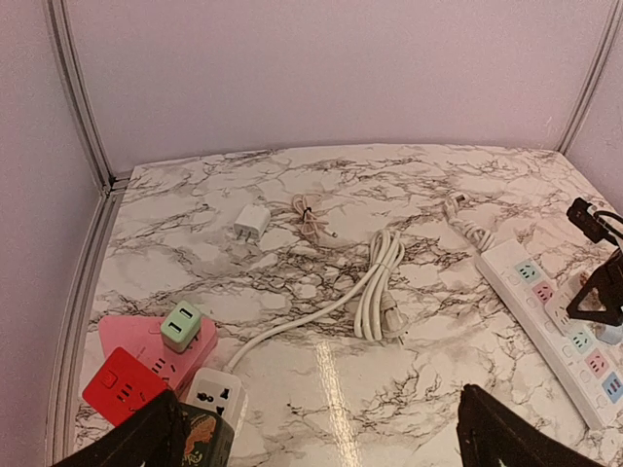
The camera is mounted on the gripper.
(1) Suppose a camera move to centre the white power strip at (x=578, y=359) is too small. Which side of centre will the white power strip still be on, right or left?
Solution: right
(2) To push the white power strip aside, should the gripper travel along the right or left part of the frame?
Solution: right
